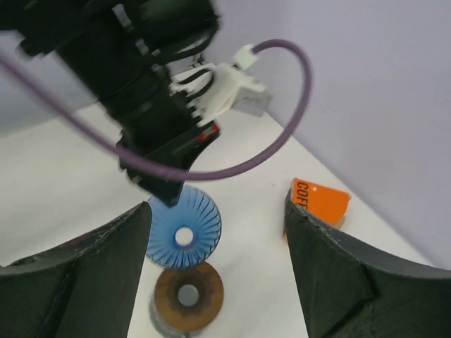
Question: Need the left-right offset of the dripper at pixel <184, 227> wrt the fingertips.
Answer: 47 millimetres left.

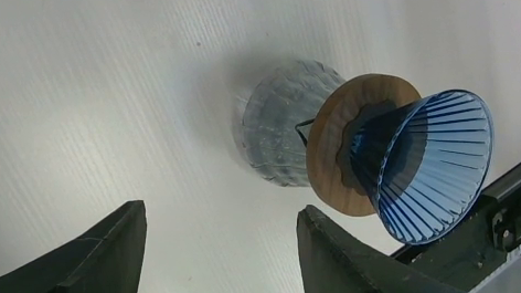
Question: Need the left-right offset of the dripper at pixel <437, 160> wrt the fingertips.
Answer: 148 millimetres right.

